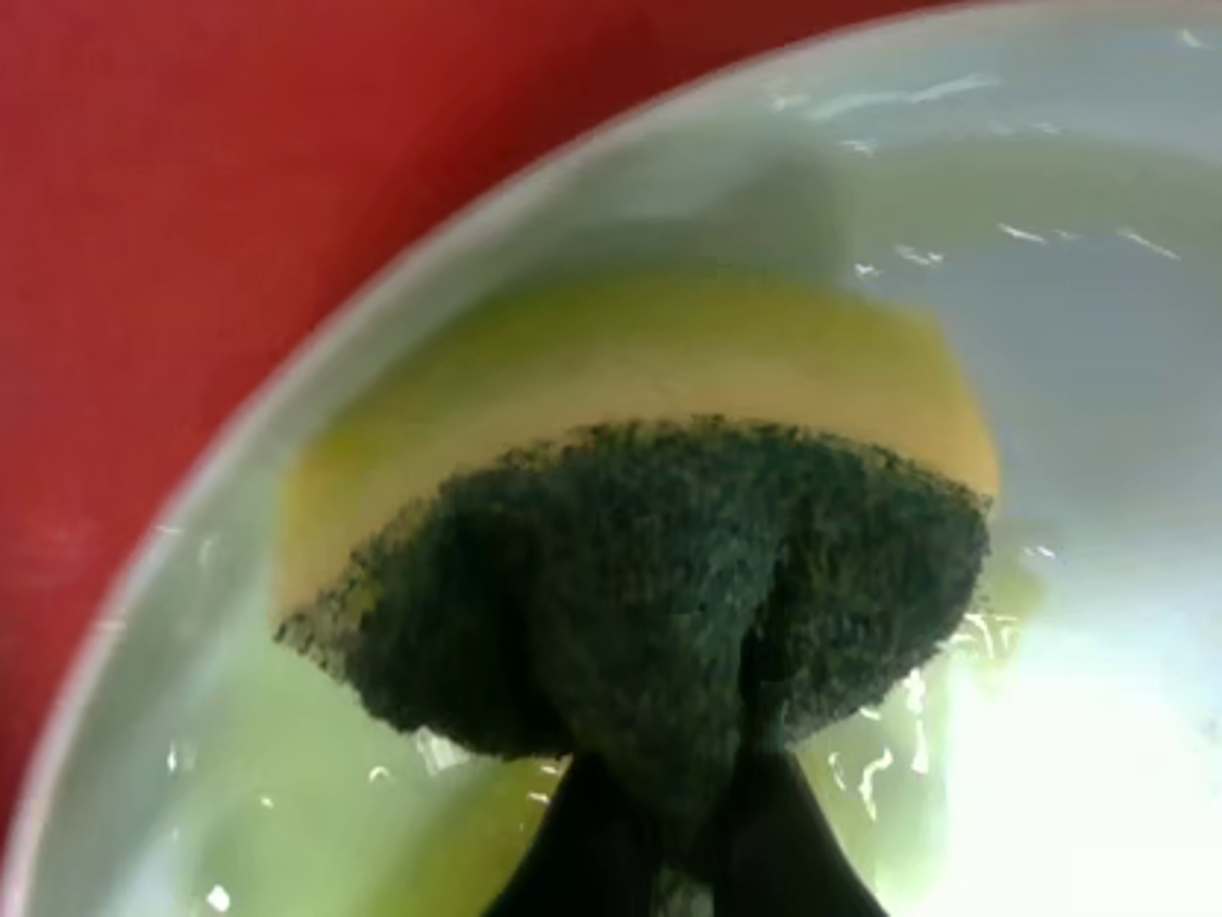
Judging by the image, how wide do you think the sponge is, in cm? I'd estimate 5.6 cm.
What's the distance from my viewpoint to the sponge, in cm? Depth: 7.2 cm.
